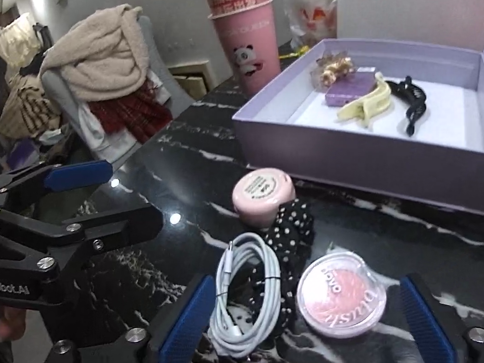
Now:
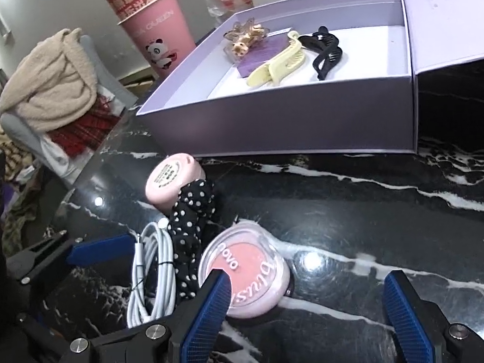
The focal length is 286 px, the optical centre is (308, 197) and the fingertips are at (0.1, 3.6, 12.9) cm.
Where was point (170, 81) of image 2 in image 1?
[263, 93]
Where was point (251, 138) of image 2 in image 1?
[346, 171]
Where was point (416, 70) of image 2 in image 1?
out of view
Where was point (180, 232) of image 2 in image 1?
[281, 249]
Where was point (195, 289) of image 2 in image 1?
[289, 305]
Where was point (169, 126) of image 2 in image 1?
[261, 138]
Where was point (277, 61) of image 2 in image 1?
[370, 101]
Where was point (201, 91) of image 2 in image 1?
[288, 109]
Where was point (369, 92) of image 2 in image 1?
[467, 161]
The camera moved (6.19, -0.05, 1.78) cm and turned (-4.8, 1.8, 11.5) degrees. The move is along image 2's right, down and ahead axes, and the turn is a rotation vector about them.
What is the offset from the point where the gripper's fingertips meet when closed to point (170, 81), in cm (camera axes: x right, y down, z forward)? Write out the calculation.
Same point in image 1: (263, 93)
Lens distortion: too large to triangulate
Estimated depth ≈ 24.0 cm
Right of the camera ≈ -13.4 cm
Down from the camera ≈ -11.4 cm
Offset = (right, down, depth) - fingertips = (-13.4, -11.4, 24.0) - (0.1, 3.6, 12.9) = (-13.5, -15.0, 11.1) cm
Between the fingers? no
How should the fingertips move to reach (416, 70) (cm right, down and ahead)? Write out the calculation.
Same point in image 1: out of view, so can't triangulate
Estimated depth ≈ 12.8 cm
Right of the camera ≈ 5.5 cm
Down from the camera ≈ -6.5 cm
Offset = (right, down, depth) - fingertips = (5.5, -6.5, 12.8) - (0.1, 3.6, 12.9) = (5.4, -10.1, -0.1) cm
Between the fingers? no
